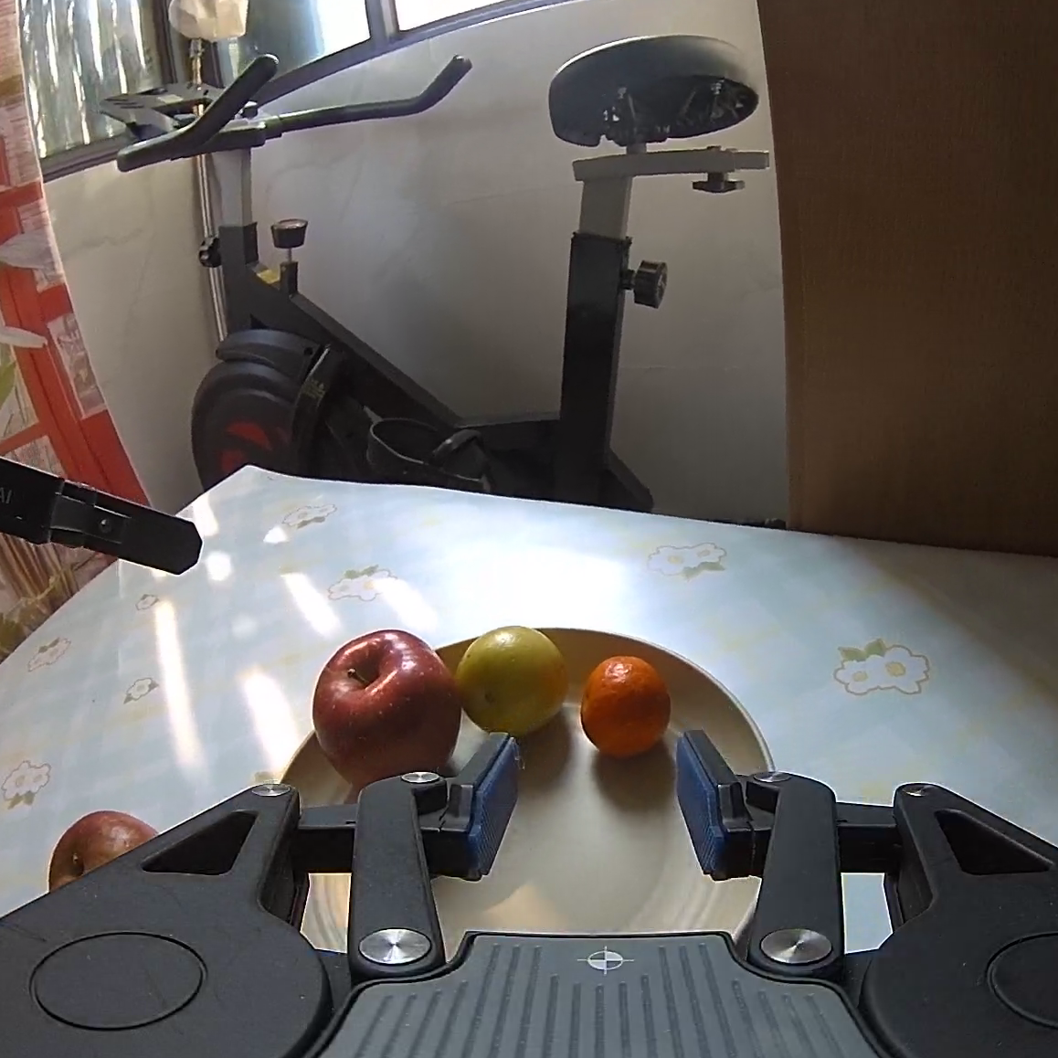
### On which side should I place a label so it sits over the wooden panel located at (1022, 250), left or right? Answer in JSON.
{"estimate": "right"}

### If a laser pointer held at the small orange located at (627, 707) put its dot on the red apple located at (385, 707), in which direction across the image was it shining, left or right? Answer in JSON.
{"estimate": "left"}

### With pixel columns counted from the left edge, is the centre column minus the wooden panel located at (1022, 250)'s column negative or positive? Answer in JSON.
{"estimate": "negative"}

### Suppose a hand passes sideways just in front of the lens, blocking the red apple located at (385, 707) earlier than the exercise bike located at (594, 352). From which side, right or left, did it enter? Answer in JSON.
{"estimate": "left"}

### If you index the photo as a matrix with rows counted from the top, does the wooden panel located at (1022, 250) sit in an earlier row than the small orange located at (627, 707)? Answer in JSON.
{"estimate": "yes"}

